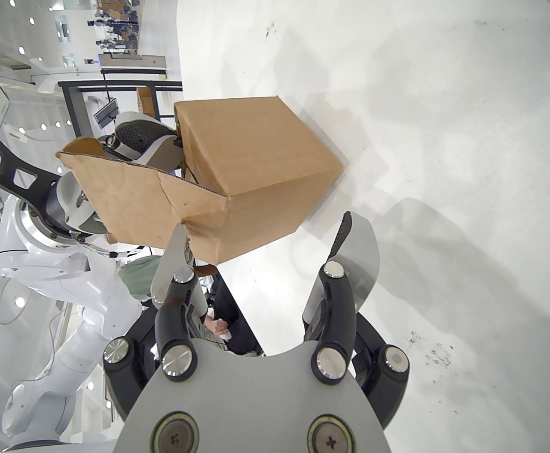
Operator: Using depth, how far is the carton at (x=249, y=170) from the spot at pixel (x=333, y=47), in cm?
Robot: 9.9 centimetres or so.
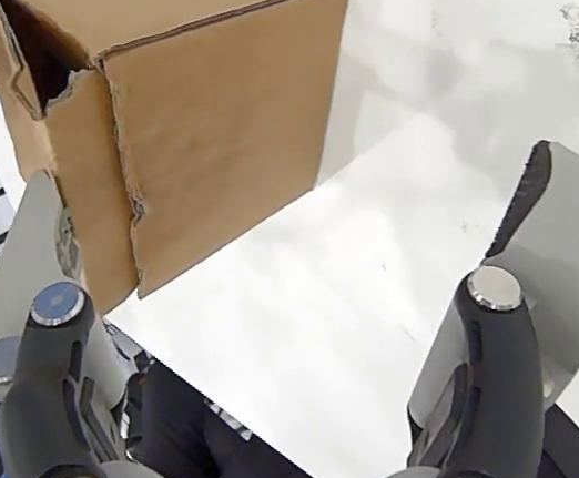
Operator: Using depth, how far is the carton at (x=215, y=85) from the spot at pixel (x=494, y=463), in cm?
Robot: 10.4 centimetres or so.
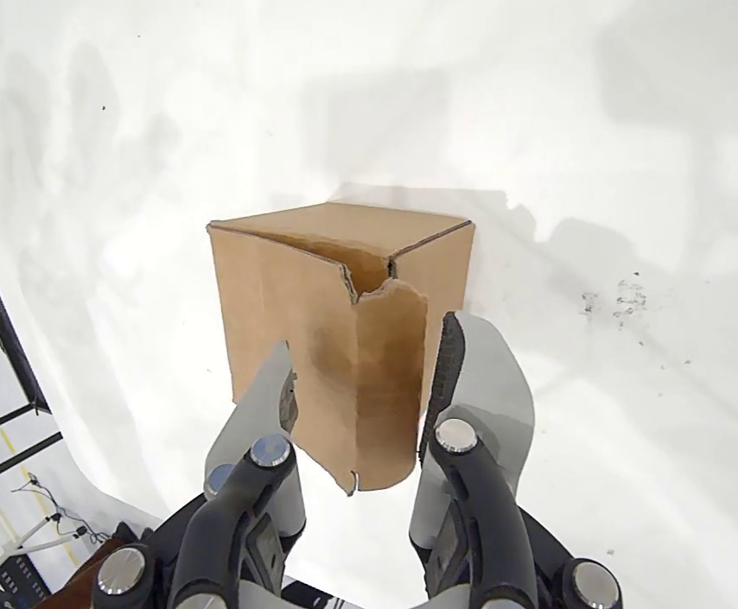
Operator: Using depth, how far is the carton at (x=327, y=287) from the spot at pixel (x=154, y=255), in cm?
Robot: 23.7 centimetres or so.
